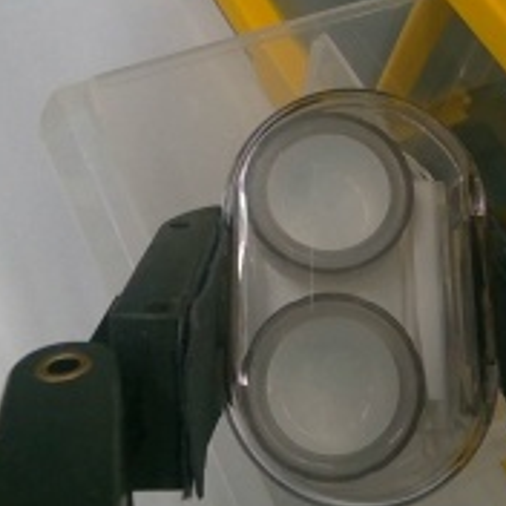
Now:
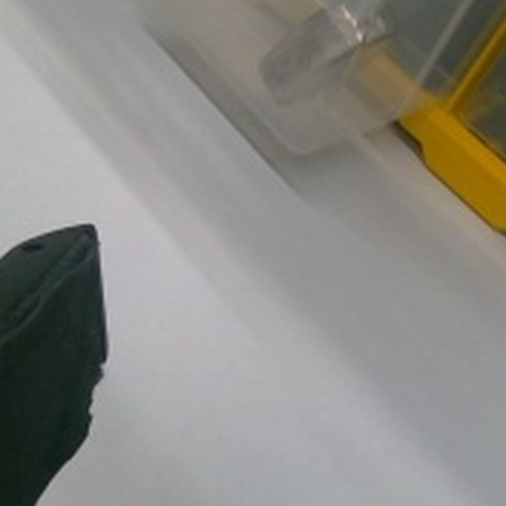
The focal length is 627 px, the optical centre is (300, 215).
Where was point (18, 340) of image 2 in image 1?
on the gripper
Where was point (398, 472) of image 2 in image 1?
out of view
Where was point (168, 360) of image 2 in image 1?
out of view
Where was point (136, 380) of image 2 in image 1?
out of view
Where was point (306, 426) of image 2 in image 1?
out of view
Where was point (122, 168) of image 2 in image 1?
out of view
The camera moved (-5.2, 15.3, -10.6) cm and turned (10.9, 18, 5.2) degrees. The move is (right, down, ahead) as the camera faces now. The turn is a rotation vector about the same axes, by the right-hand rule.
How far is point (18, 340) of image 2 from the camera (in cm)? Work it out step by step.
Same point in image 1: it moves with the camera, so can't triangulate
Depth by eye ≈ 7.0 cm
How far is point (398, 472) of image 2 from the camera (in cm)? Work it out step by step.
Same point in image 1: out of view, so can't triangulate
Depth by eye ≈ 19.7 cm
